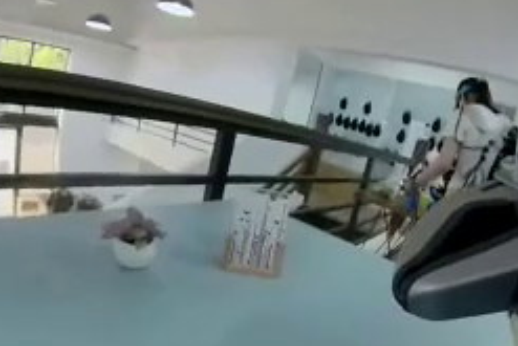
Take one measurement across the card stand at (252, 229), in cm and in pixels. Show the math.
True span ≈ 9.4 cm
Edge pixels: (231, 225), (284, 237)
Span in pixels = √((284 − 231)² + (237 − 225)²) = 54 px
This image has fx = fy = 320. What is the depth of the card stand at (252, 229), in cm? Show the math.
Distance = focal length × true span / span in pixels = 320 × 9.4 / 54 = 55.7 cm
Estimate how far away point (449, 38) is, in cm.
318.7
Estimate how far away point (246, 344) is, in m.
0.360
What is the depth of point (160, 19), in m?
5.763
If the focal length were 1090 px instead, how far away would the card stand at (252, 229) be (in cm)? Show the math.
Distance = focal length × true span / span in pixels = 1090 × 9.4 / 54 = 189.7 cm
